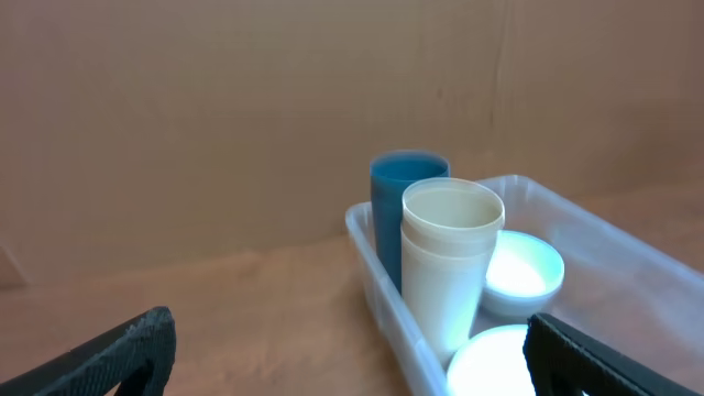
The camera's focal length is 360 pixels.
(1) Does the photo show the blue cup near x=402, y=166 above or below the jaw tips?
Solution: Above.
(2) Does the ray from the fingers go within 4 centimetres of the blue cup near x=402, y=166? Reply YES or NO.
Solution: NO.
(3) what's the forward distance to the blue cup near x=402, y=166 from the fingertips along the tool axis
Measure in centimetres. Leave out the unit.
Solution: 33.2
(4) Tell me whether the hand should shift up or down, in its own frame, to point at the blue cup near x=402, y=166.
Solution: down
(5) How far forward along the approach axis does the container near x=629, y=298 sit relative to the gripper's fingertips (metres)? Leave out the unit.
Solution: 0.238
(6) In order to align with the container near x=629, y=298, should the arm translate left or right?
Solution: right
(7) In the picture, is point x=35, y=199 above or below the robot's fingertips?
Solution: Above.
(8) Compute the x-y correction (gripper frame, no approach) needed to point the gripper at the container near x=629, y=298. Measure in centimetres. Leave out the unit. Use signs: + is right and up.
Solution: [31.0, -20.4]
